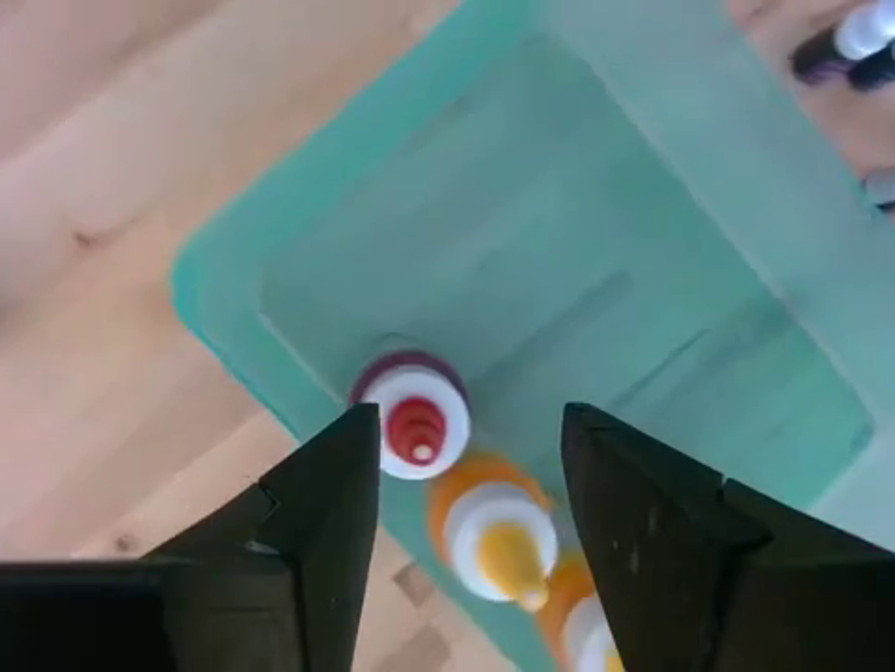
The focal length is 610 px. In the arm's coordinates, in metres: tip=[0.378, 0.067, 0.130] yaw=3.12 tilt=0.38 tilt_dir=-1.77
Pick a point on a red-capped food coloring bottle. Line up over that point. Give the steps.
Red-capped food coloring bottle: pixel (411, 381)
Going straight down, the gripper lands at: (455, 412)
Error right in the picture ≈ -0.011 m
Error up in the picture ≈ 0.008 m
Picture right, in the arm's axes = (cos(yaw), sin(yaw)) = (cos(3.12), sin(3.12)) = (-1.000, 0.022)
Picture up, in the arm's axes = (-sin(yaw), cos(yaw)) = (-0.022, -1.000)
Move = error right · picture right + error up · picture up = -0.011 · (-1.000, 0.022) + 0.008 · (-0.022, -1.000) = (0.011, -0.008) m
New position = tip + move = (0.378, 0.067) + (0.011, -0.008) = (0.389, 0.059) m
Distance to move = √(0.011² + (-0.008)²) = 0.014 m
Already lined up (within 0.02 m)? 0.014 < 0.02, so yes
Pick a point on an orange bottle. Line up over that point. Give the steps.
Orange bottle: pixel (493, 531)
Going straight down, the gripper lands at: (455, 412)
Error right in the picture ≈ 0.010 m
Error up in the picture ≈ -0.030 m
Picture right, in the arm's axes = (cos(yaw), sin(yaw)) = (cos(3.12), sin(3.12)) = (-1.000, 0.022)
Picture up, in the arm's axes = (-sin(yaw), cos(yaw)) = (-0.022, -1.000)
Move = error right · picture right + error up · picture up = 0.010 · (-1.000, 0.022) + (-0.030) · (-0.022, -1.000) = (-0.009, 0.030) m
New position = tip + move = (0.378, 0.067) + (-0.009, 0.030) = (0.369, 0.097) m
Distance to move = √((-0.009)² + 0.030²) = 0.031 m
Already lined up (within 0.02 m)? 0.031 ≥ 0.02, so no
